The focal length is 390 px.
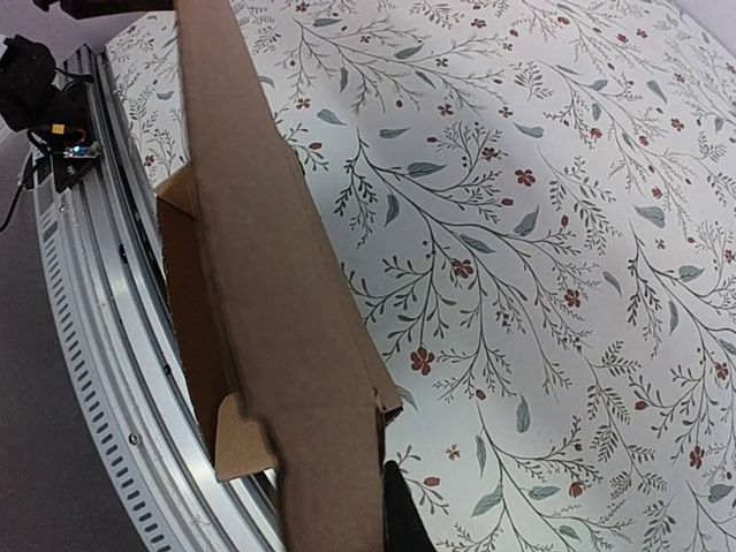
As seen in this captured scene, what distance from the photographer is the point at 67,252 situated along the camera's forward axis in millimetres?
338

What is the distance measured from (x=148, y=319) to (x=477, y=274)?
27.9 centimetres

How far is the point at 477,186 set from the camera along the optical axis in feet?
0.98

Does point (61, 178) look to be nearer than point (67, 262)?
No

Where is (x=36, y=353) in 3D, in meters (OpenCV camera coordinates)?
(-0.358, 0.084, 0.313)

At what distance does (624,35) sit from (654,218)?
0.804ft

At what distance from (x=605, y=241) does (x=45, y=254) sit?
56.3 centimetres

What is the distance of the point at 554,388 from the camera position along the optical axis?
25.2 cm

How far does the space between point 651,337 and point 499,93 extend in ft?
0.82

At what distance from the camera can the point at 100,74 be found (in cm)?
42.8

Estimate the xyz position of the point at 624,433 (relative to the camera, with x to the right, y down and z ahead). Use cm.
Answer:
(19.2, 11.9, 23.5)

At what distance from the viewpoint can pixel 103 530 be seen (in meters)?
0.26

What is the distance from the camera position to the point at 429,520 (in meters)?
0.24

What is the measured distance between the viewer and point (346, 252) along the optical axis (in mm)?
299

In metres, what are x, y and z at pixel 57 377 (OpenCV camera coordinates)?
(-0.315, 0.103, 0.303)

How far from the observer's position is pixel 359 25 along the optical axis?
368 mm

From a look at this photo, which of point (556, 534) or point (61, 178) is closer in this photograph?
point (556, 534)

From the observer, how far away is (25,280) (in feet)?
1.12

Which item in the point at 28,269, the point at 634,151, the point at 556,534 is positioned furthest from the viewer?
the point at 28,269

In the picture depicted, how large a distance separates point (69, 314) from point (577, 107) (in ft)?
1.76

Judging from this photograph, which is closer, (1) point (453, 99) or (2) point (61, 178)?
(1) point (453, 99)

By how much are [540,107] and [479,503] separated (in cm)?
33.3

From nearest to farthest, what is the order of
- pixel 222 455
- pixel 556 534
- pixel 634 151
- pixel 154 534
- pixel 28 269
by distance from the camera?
pixel 222 455, pixel 556 534, pixel 154 534, pixel 634 151, pixel 28 269
